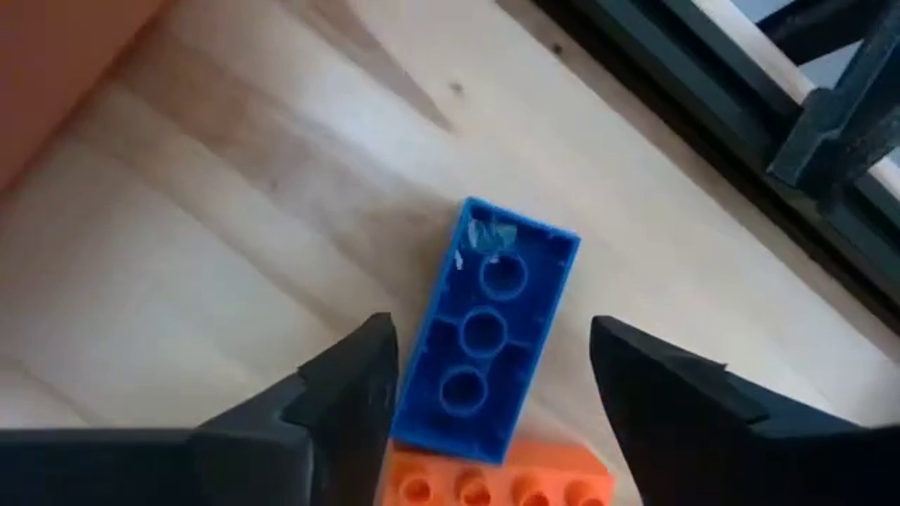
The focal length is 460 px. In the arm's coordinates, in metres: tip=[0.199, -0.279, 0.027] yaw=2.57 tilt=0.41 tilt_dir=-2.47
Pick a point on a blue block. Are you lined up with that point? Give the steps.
Blue block: pixel (484, 331)
Going straight down, the gripper lands at: (487, 325)
Gap right in the picture ~ -0.001 m
Gap up in the picture ~ -0.002 m
Picture right, in the arm's axes = (cos(yaw), sin(yaw)) = (cos(2.57), sin(2.57)) = (-0.841, 0.541)
Picture up, in the arm's axes = (-sin(yaw), cos(yaw)) = (-0.541, -0.841)
Move = gap right * picture right + gap up * picture up = -0.001 * (-0.841, 0.541) + (-0.002) * (-0.541, -0.841) = (0.002, 0.001) m
Target = tip + move = (0.199, -0.279) + (0.002, 0.001) = (0.201, -0.278) m
Distance to move = sqrt(0.002**2 + 0.001**2) = 0.002 m
Lined up (within 0.02 m)? 0.002 < 0.02, so yes
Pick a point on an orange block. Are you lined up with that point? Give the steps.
Orange block: pixel (491, 475)
Going straight down, the gripper lands at: (487, 325)
Gap right in the picture ~ 0.002 m
Gap up in the picture ~ -0.043 m
Picture right, in the arm's axes = (cos(yaw), sin(yaw)) = (cos(2.57), sin(2.57)) = (-0.841, 0.541)
Picture up, in the arm's axes = (-sin(yaw), cos(yaw)) = (-0.541, -0.841)
Move = gap right * picture right + gap up * picture up = 0.002 * (-0.841, 0.541) + (-0.043) * (-0.541, -0.841) = (0.022, 0.037) m
Target = tip + move = (0.199, -0.279) + (0.022, 0.037) = (0.221, -0.242) m
Distance to move = sqrt(0.022**2 + 0.037**2) = 0.043 m
Lined up (within 0.02 m)? 0.043 >= 0.02, so no
